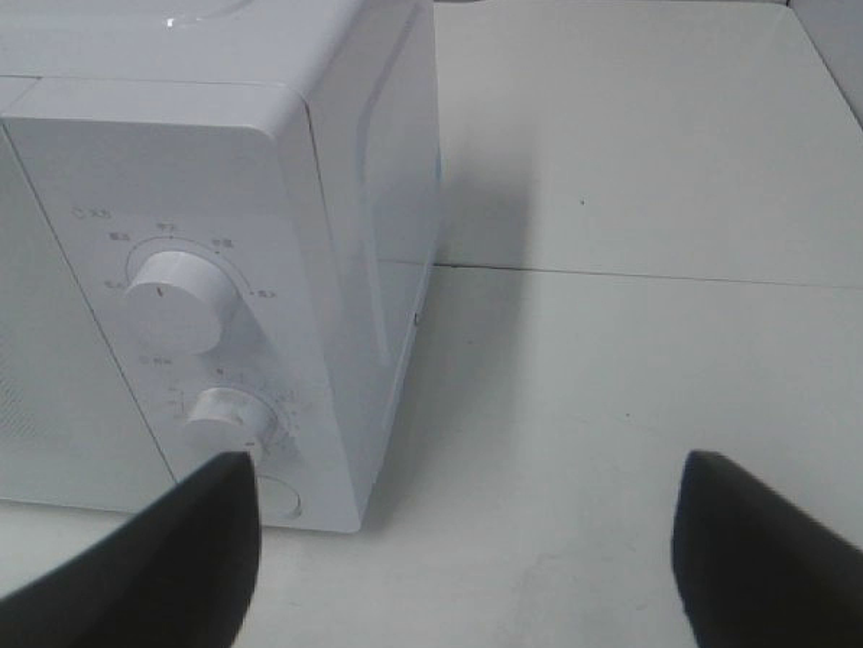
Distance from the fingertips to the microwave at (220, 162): 6.4 inches.
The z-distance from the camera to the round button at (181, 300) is 10.1 inches.
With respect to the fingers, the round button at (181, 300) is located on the left.
